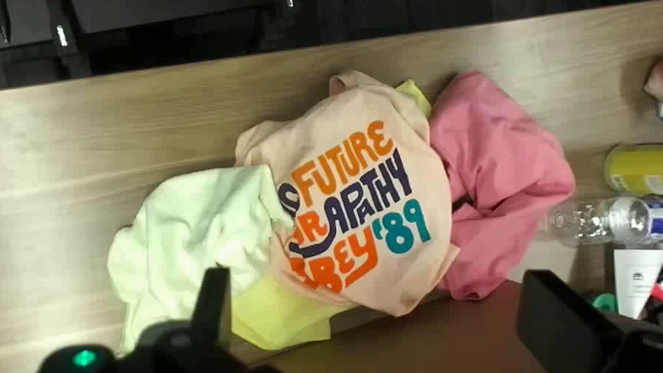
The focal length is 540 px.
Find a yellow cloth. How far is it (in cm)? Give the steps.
Pixel: (408, 87)
Endpoints: (403, 83), (431, 108)
Apparent span = √((431 − 403)² + (108 − 83)²) = 38 px
Actual span ≈ 4.9 cm
Depth = focal length × actual span ÷ apparent span = 540 × 4.9 ÷ 38 = 69.6 cm
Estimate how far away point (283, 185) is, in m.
0.586
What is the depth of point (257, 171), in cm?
56.9
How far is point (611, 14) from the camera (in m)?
0.731
